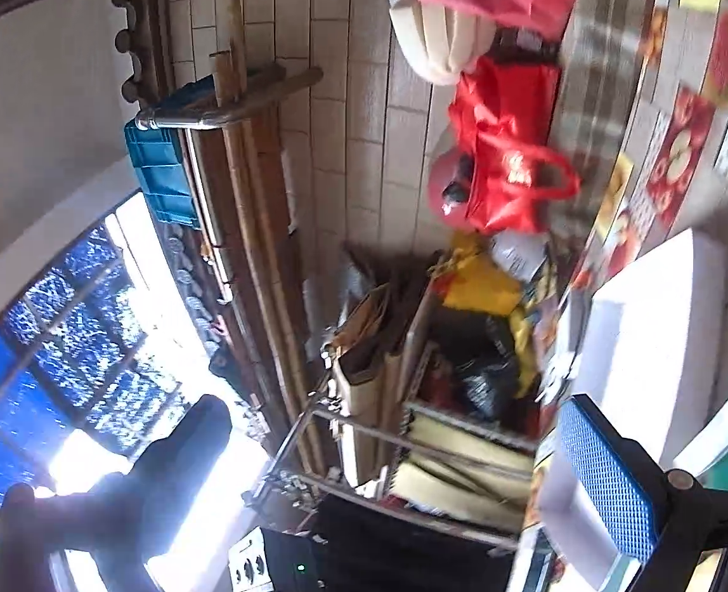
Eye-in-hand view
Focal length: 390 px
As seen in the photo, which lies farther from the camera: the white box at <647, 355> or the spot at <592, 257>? the spot at <592, 257>
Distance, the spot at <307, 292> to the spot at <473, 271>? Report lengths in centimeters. 96.8 centimeters
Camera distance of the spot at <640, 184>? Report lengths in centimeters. 44.5 centimeters
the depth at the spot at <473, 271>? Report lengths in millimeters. 1109 millimeters
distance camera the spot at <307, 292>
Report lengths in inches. 73.7 inches
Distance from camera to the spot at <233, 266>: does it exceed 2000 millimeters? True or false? false
